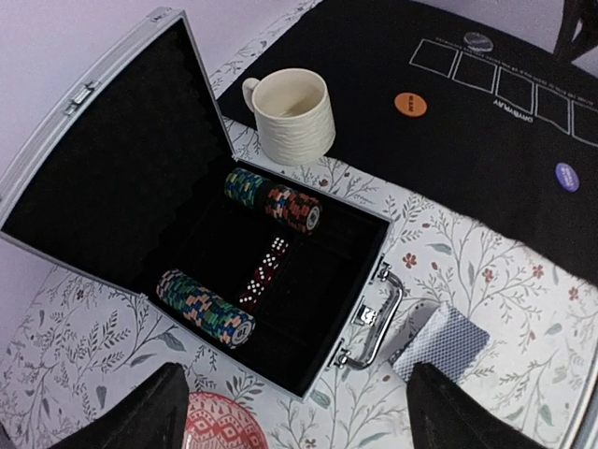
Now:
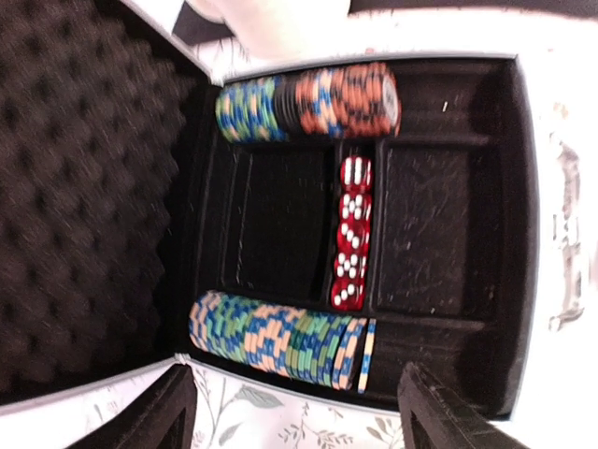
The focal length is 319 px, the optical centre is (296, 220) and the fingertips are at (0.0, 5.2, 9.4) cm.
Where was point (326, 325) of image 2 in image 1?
[230, 307]
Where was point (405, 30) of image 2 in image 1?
[348, 180]
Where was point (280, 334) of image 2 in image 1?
[206, 302]
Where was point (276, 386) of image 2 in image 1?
[190, 329]
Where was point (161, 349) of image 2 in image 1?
[135, 285]
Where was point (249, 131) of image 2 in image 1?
[238, 197]
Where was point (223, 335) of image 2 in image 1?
[177, 291]
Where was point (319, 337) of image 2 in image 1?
[224, 310]
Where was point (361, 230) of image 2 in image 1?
[267, 273]
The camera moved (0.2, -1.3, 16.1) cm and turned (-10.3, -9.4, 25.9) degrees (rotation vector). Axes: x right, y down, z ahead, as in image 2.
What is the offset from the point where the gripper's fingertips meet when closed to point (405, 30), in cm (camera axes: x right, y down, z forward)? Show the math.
Match in image 1: (348, 180)
Lens distortion: too large to triangulate
Estimated depth ≈ 19.4 cm
Right of the camera ≈ 7.9 cm
Down from the camera ≈ -13.7 cm
From the fingertips = (right, down, depth) − fingertips = (7.9, -13.7, 19.4) − (0.0, 5.2, 9.4) = (7.9, -18.9, 10.0) cm
Between the fingers? no
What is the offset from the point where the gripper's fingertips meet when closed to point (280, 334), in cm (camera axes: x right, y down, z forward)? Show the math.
Match in image 1: (206, 302)
Lens distortion: small
Without the rotation = (206, 302) rotated by (10.3, 9.4, -25.9) degrees = (291, 261)
Shift in y = 261 − 334 = -73 px
Pixels from centre = 261 − 220 = 41 px
Depth = (focal length × move down − pixels from centre × move ahead) ÷ shift = (319 × (-1.3) − 41 × 16.1) ÷ (-73) = (-414.7 − 660.1) ÷ (-73) = -1074.8 ÷ (-73) = 14.7 cm
Right of the camera ≈ -0.8 cm
Down from the camera ≈ 5.5 cm
From the fingertips = (right, down, depth) − fingertips = (-0.8, 5.5, 14.7) − (0.0, 5.2, 9.4) = (-0.8, 0.3, 5.3) cm
Between the fingers? no
